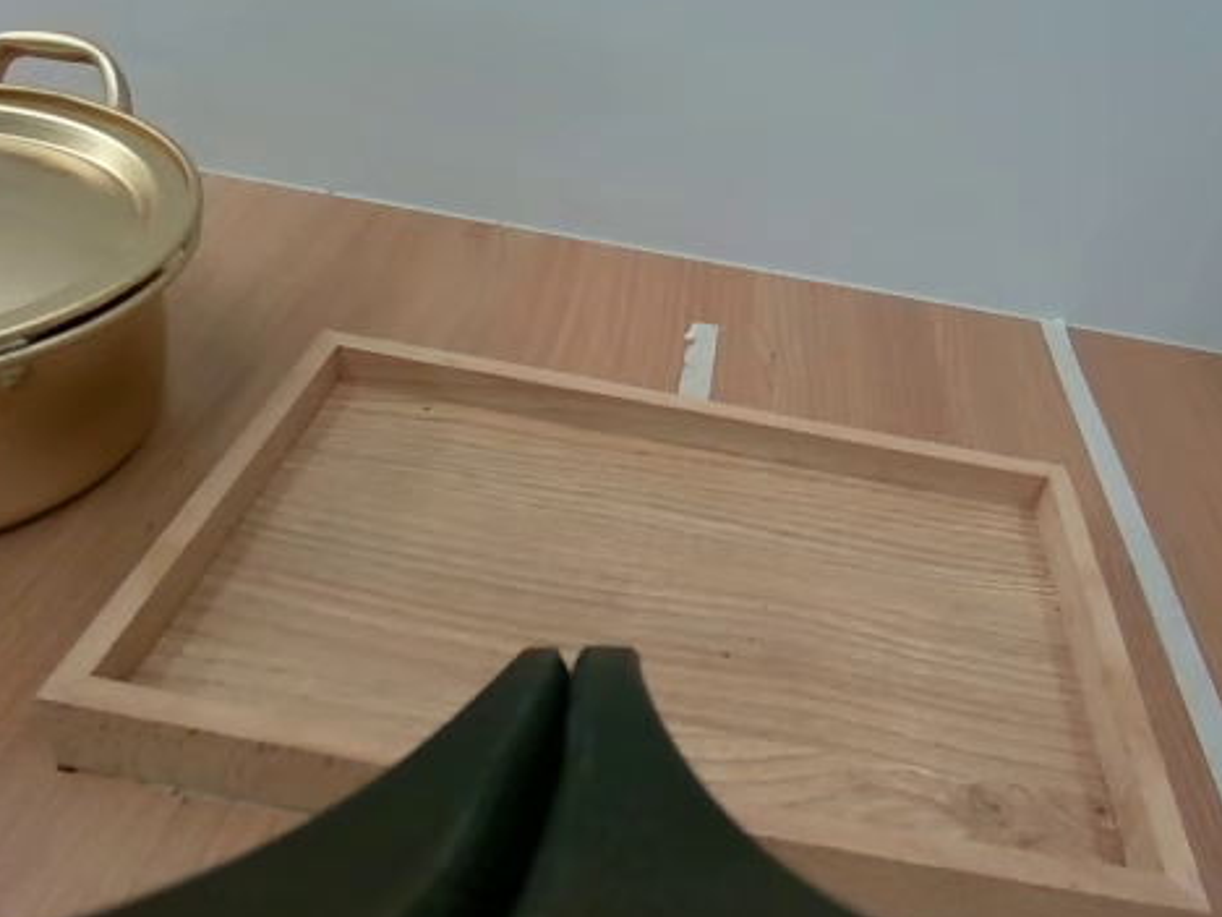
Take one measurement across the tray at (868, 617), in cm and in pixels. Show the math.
Real size ≈ 26.0 cm
Edge pixels: (155, 542), (1146, 726)
Size in pixels = sqrt((1146 - 155)^2 + (726 - 542)^2) = 1008 px
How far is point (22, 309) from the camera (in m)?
0.251
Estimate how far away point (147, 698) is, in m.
0.222
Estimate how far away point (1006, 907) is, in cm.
22.1
